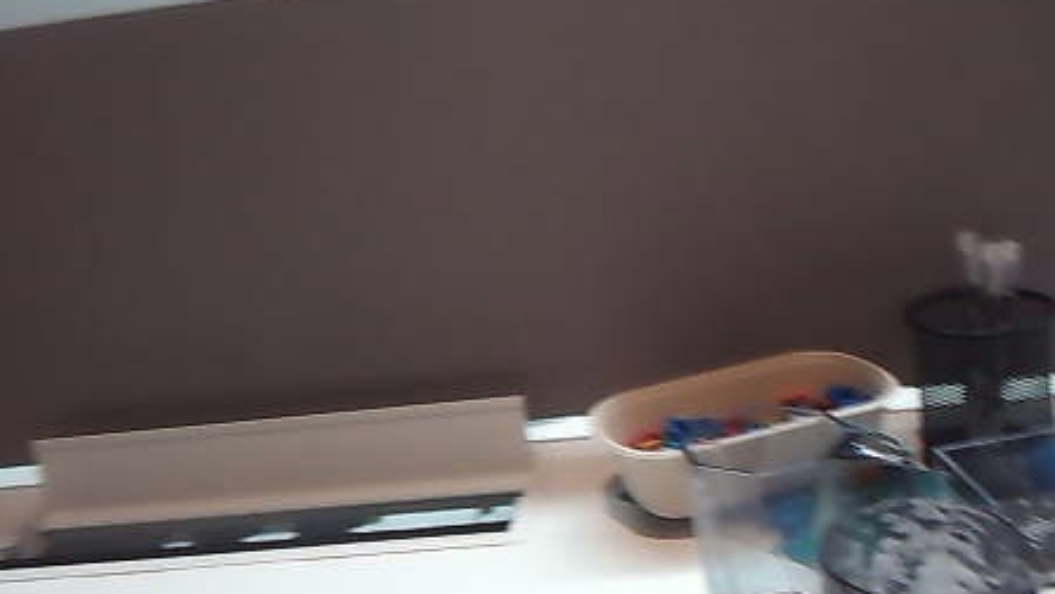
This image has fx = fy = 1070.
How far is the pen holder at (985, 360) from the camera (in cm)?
62.5
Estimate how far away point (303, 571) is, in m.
0.661
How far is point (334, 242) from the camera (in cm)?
75.6
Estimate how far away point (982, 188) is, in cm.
69.6
